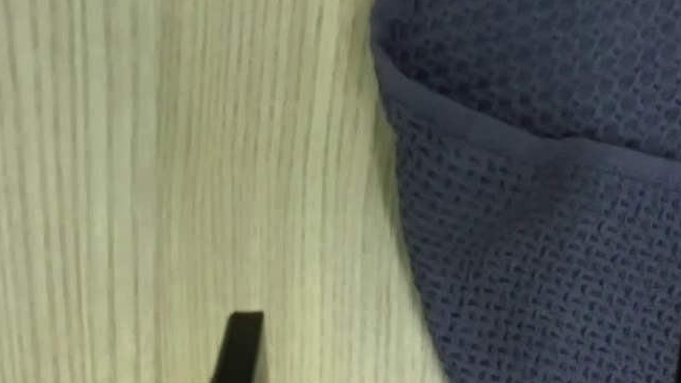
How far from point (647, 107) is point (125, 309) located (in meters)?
0.155

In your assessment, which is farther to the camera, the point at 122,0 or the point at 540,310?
the point at 540,310

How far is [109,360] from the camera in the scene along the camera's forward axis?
22.2 cm

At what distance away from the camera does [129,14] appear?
0.198 m

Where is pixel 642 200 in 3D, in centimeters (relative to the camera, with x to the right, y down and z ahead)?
(8.2, 0.3, 21.1)

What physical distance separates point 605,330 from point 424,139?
0.086 m

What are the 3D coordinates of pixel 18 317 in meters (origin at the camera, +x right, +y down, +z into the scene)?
(-0.092, 0.036, 0.216)

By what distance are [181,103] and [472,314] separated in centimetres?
9.7

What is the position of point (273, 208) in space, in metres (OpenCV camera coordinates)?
(-0.019, 0.005, 0.215)

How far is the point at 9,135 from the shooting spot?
0.203 meters

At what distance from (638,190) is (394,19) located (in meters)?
0.081

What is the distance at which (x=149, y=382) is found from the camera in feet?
0.737

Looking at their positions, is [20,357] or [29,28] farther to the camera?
[20,357]

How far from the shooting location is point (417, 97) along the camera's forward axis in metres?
0.181

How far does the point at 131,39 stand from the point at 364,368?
0.377ft

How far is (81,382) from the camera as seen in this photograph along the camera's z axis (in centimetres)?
22.3

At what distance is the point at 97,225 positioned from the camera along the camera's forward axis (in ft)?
0.694

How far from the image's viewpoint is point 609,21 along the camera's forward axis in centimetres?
20.4

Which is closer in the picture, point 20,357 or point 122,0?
point 122,0

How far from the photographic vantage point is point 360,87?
208 mm
